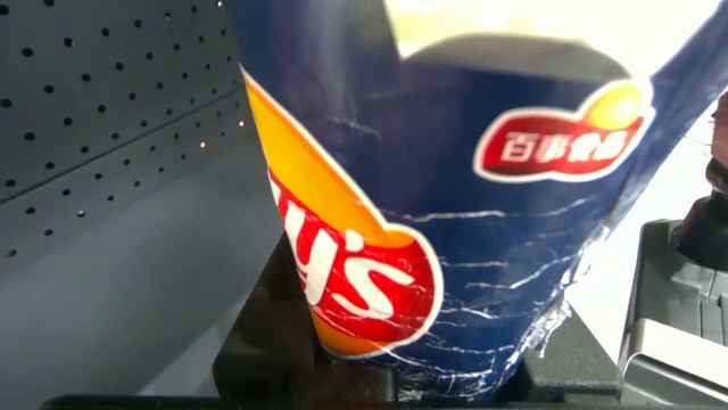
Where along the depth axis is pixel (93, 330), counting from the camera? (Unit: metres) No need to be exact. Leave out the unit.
0.24
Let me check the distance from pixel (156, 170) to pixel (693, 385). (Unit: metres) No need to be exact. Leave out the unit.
0.54
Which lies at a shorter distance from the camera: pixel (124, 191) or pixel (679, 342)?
pixel (124, 191)
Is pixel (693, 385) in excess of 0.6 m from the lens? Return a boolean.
False
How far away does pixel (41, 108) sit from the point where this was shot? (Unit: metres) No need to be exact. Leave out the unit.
0.25
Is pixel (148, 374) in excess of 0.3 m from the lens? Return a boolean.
False
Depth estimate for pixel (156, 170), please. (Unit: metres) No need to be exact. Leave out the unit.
0.34
